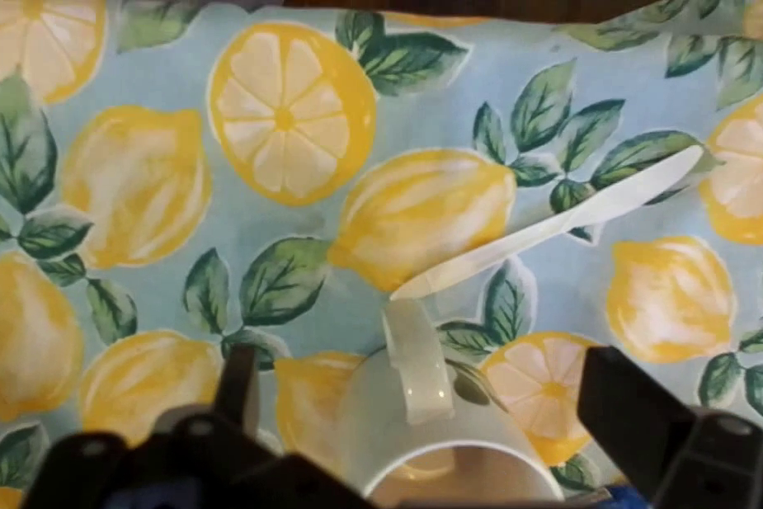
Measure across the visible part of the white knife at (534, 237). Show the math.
Actual size ≈ 14.6 cm
Edge pixels: (405, 298), (696, 162)
Size in pixels = √((696 − 405)² + (298 − 162)²) = 321 px
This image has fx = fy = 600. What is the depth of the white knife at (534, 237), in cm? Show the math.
Depth = focal length × actual size / size in pixels = 600 × 14.6 / 321 = 27.3 cm
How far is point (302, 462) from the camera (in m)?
0.10
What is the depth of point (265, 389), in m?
0.32
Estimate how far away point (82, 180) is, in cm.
28.3
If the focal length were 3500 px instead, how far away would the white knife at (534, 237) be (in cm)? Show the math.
Depth = focal length × actual size / size in pixels = 3500 × 14.6 / 321 = 159.2 cm
